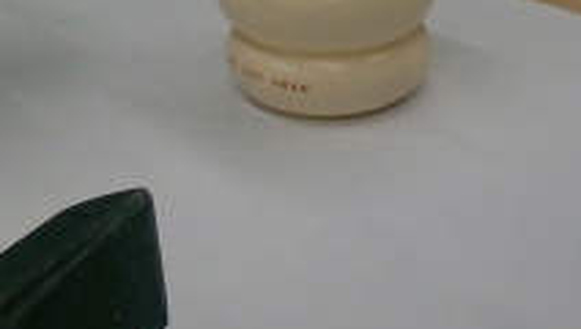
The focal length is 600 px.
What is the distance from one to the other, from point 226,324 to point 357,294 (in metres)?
0.04

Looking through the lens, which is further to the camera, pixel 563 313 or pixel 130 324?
pixel 563 313

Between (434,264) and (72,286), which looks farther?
(434,264)

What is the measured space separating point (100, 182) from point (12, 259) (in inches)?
7.43

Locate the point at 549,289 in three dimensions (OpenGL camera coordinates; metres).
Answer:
(0.086, -0.042, -0.186)

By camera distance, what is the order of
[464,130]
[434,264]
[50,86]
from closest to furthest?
1. [434,264]
2. [464,130]
3. [50,86]

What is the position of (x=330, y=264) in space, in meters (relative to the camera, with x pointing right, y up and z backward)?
(0.014, -0.035, -0.206)

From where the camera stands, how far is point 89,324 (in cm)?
7.6

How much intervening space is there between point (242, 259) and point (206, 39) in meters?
0.20

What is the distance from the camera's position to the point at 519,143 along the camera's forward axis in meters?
0.26

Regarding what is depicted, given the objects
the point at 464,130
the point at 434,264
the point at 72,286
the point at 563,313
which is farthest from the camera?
the point at 464,130

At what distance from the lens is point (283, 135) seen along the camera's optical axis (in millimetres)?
277

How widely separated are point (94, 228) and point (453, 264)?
0.483 feet

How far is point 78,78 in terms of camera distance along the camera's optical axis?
338 millimetres

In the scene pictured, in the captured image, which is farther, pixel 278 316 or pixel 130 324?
pixel 278 316

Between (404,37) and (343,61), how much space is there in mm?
33

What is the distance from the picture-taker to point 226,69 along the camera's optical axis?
1.111 feet

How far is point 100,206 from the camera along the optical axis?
0.286 feet

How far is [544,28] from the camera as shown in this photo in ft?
1.20

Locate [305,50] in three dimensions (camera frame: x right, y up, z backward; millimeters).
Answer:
(8, 49, -264)

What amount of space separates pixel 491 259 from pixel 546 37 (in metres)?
0.21

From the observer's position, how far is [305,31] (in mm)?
256

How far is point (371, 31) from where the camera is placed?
258 mm
